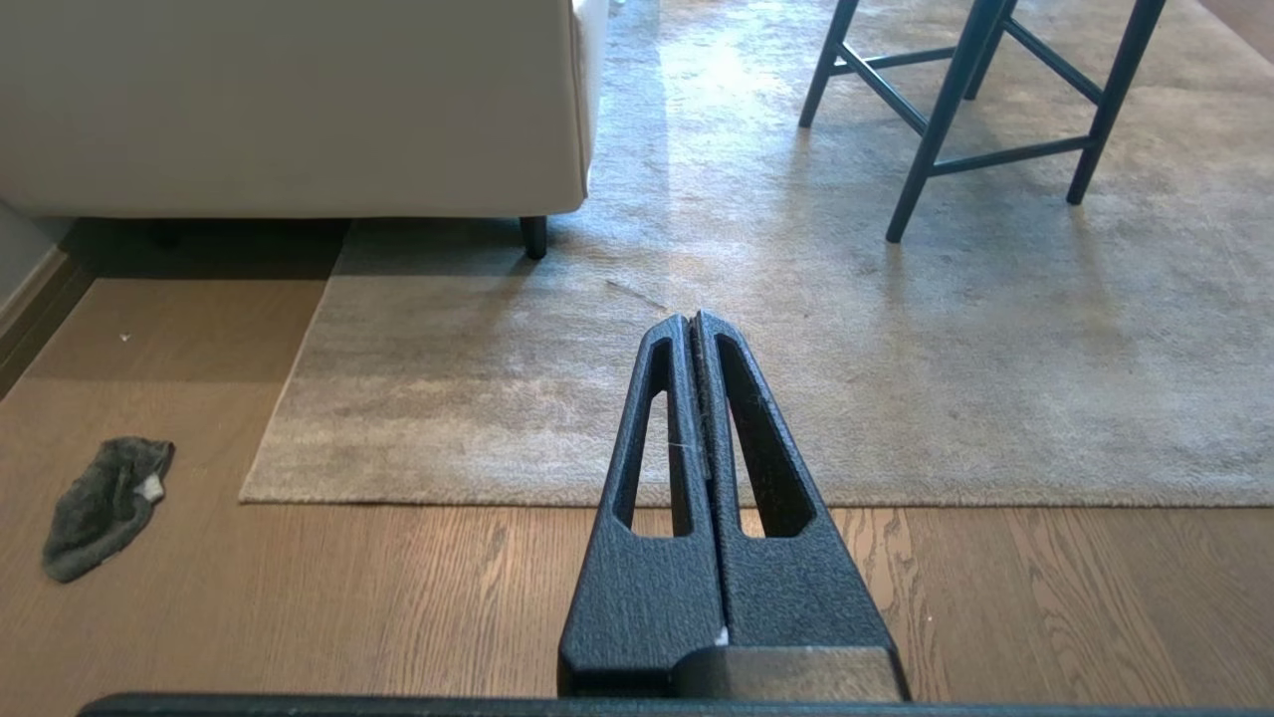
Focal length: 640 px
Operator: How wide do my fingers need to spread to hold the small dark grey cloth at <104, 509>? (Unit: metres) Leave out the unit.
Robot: 0.10
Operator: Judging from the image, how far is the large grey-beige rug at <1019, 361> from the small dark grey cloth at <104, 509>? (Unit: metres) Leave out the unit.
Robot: 1.25
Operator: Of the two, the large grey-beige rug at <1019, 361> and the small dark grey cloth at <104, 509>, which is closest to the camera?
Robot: small dark grey cloth
